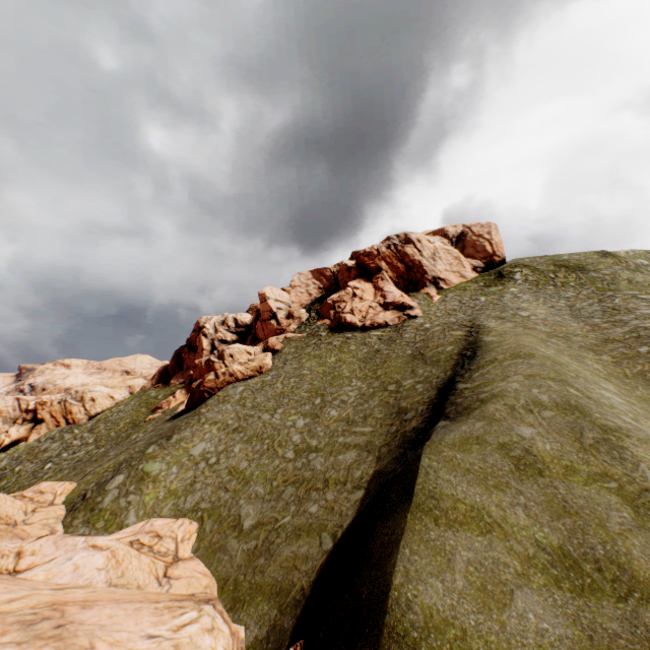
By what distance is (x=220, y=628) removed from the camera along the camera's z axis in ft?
32.3

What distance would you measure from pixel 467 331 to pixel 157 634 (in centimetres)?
3150

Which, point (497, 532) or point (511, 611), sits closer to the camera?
point (511, 611)

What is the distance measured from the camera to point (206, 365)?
47.9 m

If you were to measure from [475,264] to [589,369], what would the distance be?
117 feet

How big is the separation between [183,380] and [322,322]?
90.6 ft

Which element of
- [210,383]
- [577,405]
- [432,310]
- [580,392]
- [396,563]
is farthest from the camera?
[432,310]

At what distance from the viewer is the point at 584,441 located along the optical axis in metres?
12.5

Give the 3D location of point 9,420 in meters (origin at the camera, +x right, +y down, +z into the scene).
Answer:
(-57.22, 17.41, 58.97)

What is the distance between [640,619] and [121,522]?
2626 centimetres

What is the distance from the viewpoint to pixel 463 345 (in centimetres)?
2931

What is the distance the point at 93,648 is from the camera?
25.4 feet

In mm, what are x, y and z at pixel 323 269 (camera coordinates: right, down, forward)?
(-282, -10235, 60094)

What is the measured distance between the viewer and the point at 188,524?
2033 centimetres

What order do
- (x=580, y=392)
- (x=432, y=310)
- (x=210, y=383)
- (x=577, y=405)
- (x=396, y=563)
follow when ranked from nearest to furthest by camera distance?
(x=396, y=563) → (x=577, y=405) → (x=580, y=392) → (x=210, y=383) → (x=432, y=310)

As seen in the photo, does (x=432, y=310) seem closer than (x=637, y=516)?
No

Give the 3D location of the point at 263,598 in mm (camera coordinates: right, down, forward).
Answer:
(-2656, 11830, 14047)

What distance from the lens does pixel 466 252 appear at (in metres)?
55.9

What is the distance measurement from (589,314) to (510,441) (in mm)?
29526

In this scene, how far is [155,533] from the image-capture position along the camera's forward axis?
19.0 metres

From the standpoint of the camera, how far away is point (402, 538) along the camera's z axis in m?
10.1

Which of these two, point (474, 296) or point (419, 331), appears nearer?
point (419, 331)

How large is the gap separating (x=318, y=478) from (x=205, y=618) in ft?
38.0
